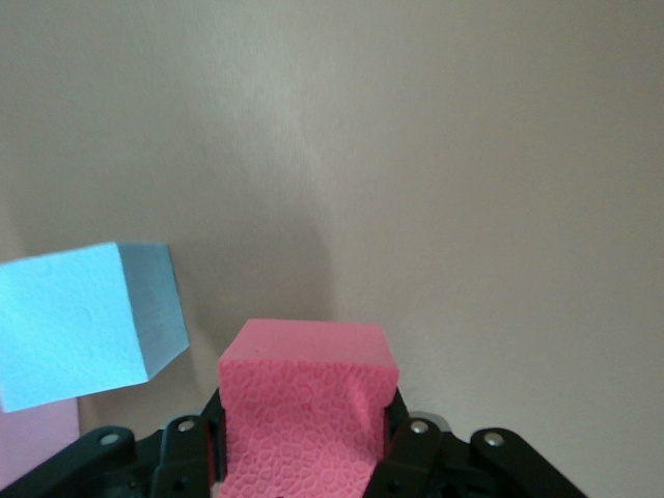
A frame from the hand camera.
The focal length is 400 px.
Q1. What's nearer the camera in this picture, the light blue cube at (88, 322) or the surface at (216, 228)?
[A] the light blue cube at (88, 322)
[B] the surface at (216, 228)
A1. [A]

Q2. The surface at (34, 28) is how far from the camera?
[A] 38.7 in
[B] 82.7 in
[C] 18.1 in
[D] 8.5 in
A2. [D]

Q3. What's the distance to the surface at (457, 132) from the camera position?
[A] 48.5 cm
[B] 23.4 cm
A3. [B]

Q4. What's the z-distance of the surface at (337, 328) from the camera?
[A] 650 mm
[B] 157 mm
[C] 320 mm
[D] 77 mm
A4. [B]

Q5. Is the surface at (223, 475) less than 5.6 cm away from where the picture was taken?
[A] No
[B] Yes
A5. [A]

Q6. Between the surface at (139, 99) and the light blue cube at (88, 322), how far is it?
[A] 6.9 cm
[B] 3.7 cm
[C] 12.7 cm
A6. [C]

